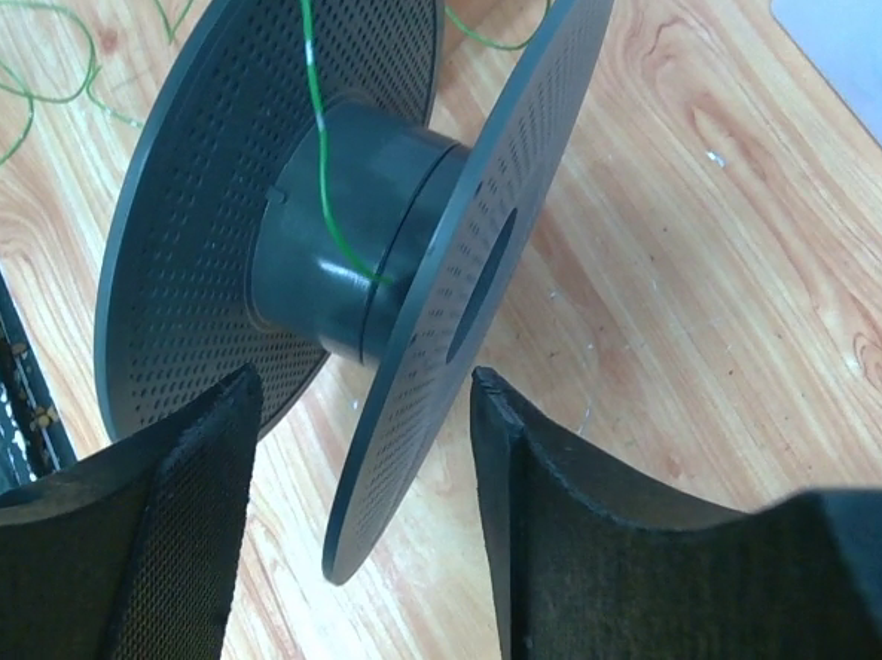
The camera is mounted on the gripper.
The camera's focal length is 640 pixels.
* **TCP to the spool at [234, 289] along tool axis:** 2.6 centimetres.
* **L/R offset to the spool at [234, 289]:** 3.5 centimetres to the left.
